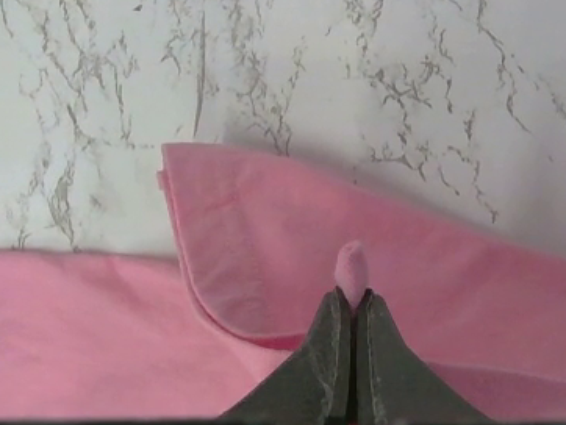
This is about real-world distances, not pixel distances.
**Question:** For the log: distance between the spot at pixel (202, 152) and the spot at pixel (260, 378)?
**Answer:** Approx. 3.8 inches.

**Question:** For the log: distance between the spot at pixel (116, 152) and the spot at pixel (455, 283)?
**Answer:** Approx. 6.4 inches.

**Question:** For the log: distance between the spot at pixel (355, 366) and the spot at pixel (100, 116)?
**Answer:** Approx. 8.9 inches.

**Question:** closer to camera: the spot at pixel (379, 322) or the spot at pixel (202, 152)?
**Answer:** The spot at pixel (379, 322).

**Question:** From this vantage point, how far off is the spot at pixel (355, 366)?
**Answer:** Approx. 3.9 inches.

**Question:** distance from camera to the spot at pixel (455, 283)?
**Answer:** Approx. 8.6 inches.

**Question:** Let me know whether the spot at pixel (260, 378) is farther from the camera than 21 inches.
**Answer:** No.

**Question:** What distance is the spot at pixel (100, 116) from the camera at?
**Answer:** Approx. 11.5 inches.

